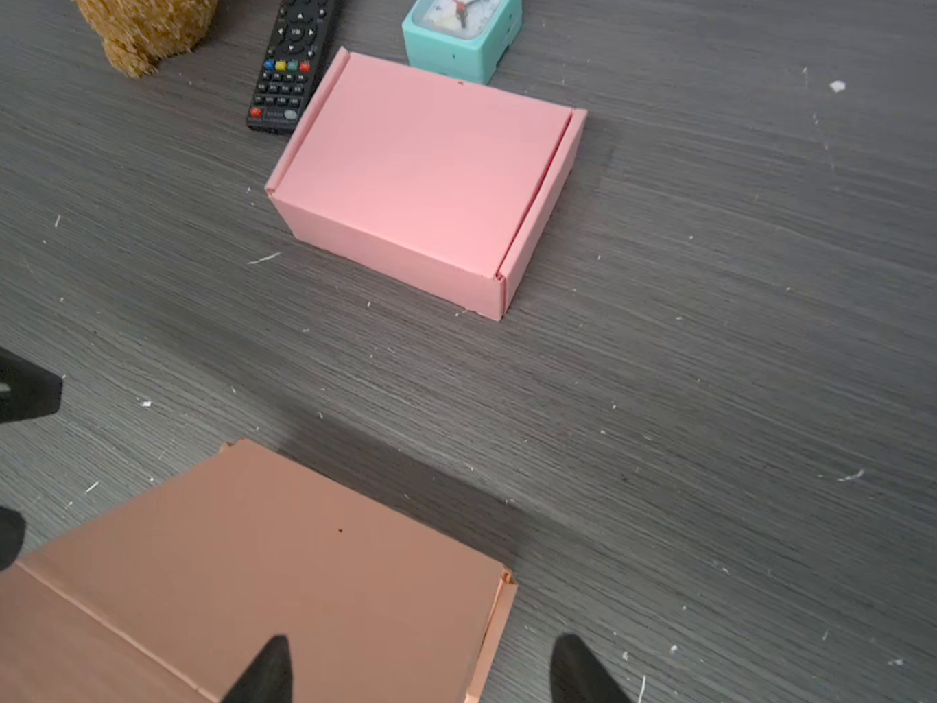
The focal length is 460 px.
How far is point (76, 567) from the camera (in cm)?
14.7
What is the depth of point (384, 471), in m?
0.256
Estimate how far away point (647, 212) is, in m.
0.266
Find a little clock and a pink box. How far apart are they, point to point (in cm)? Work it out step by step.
Little clock: at (465, 17), depth ≈ 29.3 cm
Pink box: at (420, 174), depth ≈ 25.2 cm
Offset across the image ≈ 11.5 cm
Depth offset = 29.3 − 25.2 = 4.1 cm
Straight-line distance = √(offset across the image² + depth offset²) = √(11.5² + 4.1²) = 12.2 cm
